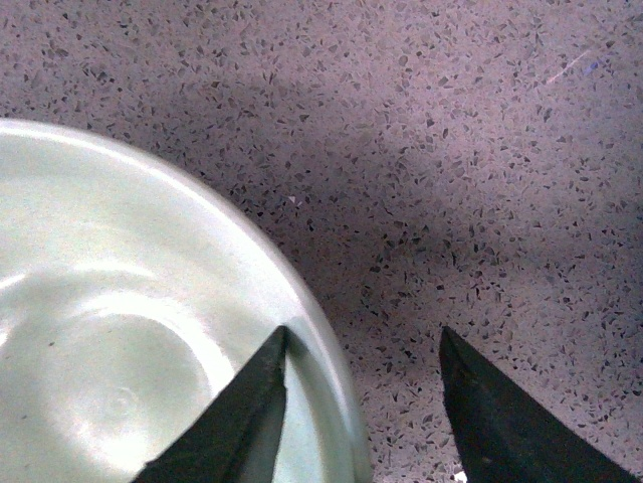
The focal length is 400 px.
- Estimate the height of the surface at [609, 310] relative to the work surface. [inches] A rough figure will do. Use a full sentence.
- Measured up from the work surface, the surface at [609, 310] is at 0 in.
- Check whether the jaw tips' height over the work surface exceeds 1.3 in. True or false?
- false
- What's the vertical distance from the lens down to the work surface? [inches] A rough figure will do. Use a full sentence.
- The camera is 5 in above the work surface.
